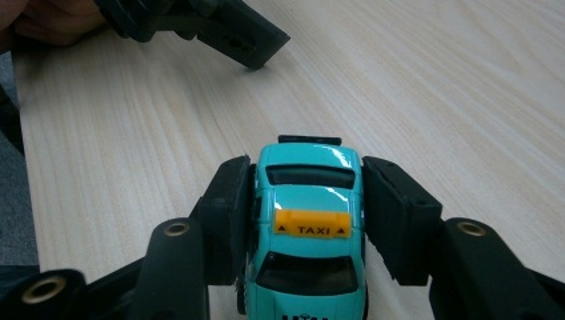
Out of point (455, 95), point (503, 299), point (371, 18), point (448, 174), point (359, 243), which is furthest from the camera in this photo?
point (371, 18)

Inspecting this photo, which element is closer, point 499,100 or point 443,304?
point 443,304

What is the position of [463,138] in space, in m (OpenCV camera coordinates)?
(0.085, -0.010, 0.135)

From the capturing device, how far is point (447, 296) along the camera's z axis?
62 millimetres

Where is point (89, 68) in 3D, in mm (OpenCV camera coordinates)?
(-106, -50, 159)

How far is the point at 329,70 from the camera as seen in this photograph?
0.513ft

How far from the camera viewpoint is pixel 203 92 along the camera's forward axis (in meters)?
0.150

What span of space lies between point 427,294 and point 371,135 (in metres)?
0.069

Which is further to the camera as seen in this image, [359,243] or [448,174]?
[448,174]

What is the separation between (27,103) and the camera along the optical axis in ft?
0.484

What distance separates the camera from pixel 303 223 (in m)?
0.069

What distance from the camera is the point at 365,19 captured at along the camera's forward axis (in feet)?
0.579

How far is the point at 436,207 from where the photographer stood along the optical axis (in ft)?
0.215

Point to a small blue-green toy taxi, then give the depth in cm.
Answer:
[307,227], 6.9 cm

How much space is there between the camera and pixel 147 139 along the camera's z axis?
0.447ft

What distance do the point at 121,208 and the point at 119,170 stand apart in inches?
0.74

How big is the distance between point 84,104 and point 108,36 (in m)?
0.051

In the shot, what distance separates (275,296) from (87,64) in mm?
165
